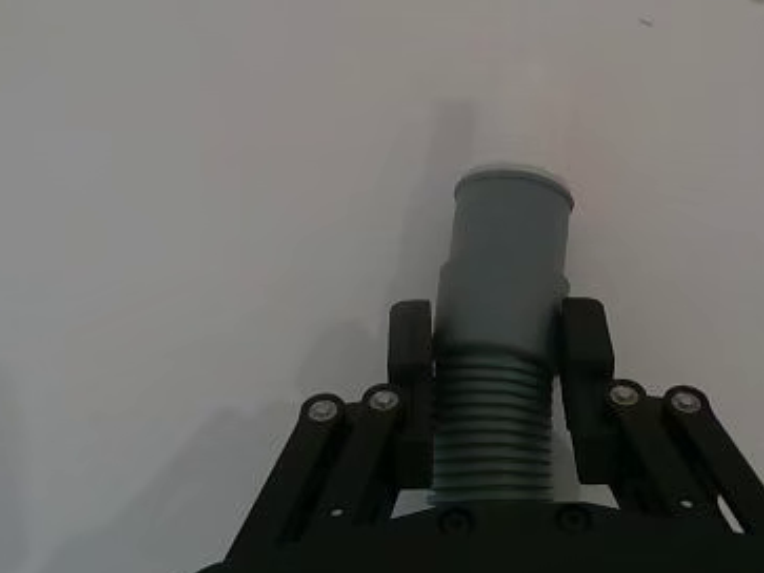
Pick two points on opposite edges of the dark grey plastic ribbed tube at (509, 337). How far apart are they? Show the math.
Physical size ≈ 2.3 cm
Edges: (436, 331), (551, 341)
Apparent size = √((551 - 436)² + (341 - 331)²) = 115 px
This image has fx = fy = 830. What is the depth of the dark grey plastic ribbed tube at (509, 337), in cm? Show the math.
Depth = focal length · physical size / apparent size = 830 · 2.3 / 115 = 16.6 cm
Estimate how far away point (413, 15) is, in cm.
23.7
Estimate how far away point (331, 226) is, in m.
0.212
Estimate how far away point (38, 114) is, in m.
0.233
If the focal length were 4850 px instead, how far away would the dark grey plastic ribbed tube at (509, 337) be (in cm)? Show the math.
Depth = focal length · physical size / apparent size = 4850 · 2.3 / 115 = 97.0 cm
